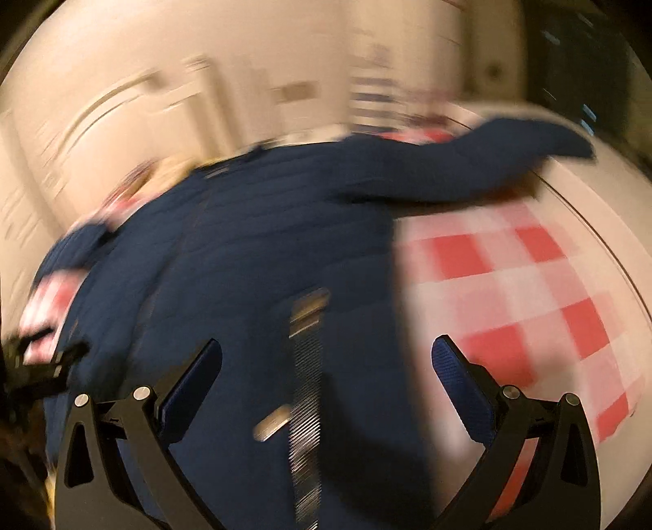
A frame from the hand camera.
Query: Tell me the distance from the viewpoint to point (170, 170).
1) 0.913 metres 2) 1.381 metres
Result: 1
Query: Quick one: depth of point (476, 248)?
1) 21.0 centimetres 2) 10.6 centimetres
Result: 1
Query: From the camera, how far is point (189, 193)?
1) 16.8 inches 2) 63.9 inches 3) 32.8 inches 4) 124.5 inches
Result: 1
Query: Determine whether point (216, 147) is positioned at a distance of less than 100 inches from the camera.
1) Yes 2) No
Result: 1
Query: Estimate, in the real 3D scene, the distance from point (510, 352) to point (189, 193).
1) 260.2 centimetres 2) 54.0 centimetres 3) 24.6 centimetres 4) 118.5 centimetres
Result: 2
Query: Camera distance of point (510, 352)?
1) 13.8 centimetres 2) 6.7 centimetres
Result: 1
